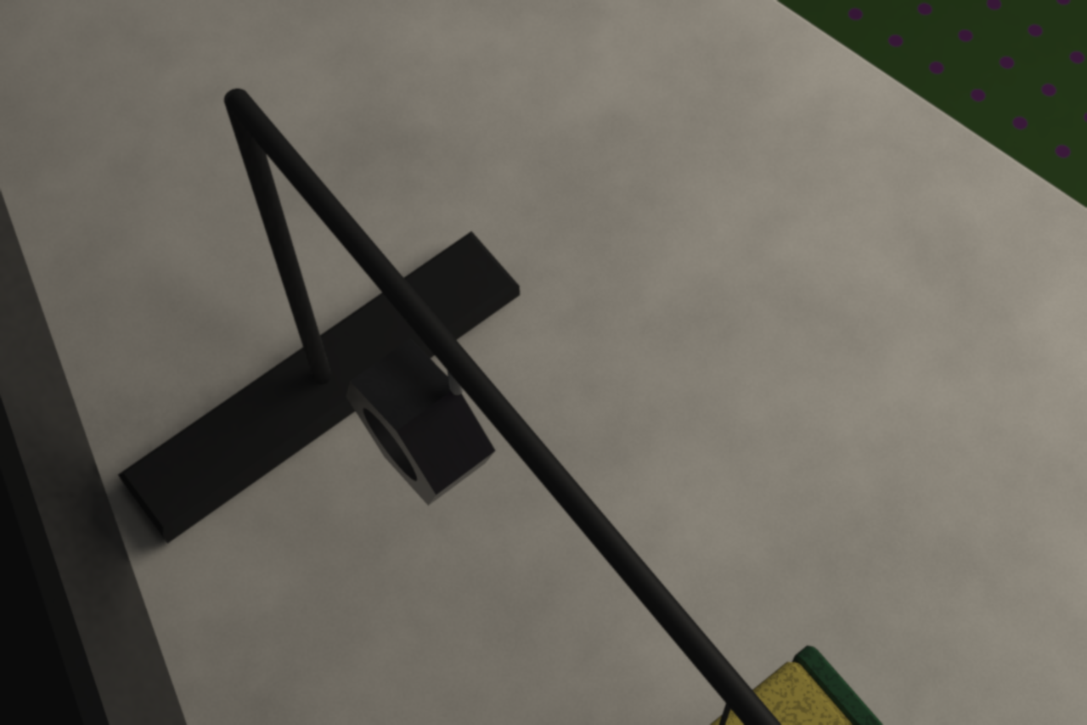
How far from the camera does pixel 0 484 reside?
657mm

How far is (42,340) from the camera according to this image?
2.119 ft

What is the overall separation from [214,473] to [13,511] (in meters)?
0.07

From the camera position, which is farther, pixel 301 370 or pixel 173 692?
pixel 301 370

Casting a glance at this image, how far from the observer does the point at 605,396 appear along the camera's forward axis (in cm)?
67.2

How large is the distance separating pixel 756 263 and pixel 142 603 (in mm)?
261

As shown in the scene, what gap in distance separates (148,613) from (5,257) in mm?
135

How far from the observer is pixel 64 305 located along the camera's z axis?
2.264ft

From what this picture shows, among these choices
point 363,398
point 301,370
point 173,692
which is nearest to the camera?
point 363,398

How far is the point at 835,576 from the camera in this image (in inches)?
25.26

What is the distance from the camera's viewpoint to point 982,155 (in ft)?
2.33

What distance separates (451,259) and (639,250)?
2.88 inches

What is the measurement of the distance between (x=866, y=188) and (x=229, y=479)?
0.27 meters

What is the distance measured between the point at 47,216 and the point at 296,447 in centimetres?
14.4

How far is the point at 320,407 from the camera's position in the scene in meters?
0.66

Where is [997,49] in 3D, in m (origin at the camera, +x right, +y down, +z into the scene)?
(0.440, -0.303, 1.750)

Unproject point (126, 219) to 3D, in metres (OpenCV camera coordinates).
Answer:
(-0.163, -0.056, 0.705)

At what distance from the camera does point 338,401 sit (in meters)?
0.66

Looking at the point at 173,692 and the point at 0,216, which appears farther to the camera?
the point at 0,216

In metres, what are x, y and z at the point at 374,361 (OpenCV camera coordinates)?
(-0.062, 0.000, 0.665)

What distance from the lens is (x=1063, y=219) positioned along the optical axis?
2.295 ft

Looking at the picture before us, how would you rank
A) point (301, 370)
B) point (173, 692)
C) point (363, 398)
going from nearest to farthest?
1. point (363, 398)
2. point (173, 692)
3. point (301, 370)
